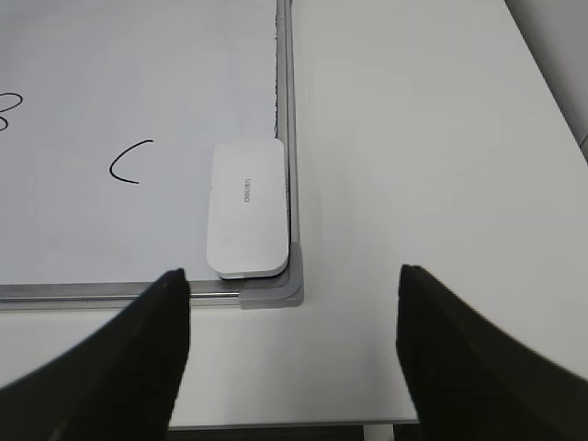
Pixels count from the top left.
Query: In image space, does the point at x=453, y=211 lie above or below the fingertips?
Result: The point at x=453, y=211 appears above the fingertips in the 2D image.
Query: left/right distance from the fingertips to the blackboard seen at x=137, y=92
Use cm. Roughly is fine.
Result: Something like 16cm left.
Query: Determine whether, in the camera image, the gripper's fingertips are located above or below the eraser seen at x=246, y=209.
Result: The gripper's fingertips appear below the eraser seen at x=246, y=209 in the camera image.
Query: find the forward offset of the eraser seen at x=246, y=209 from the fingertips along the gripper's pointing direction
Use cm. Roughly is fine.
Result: Approximately 25cm.
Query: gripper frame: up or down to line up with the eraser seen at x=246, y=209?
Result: It's down in the gripper's frame.
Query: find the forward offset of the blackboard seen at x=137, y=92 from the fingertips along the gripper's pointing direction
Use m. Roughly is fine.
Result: About 0.41m along the axis.
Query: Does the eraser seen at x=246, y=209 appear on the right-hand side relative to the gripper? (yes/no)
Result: no
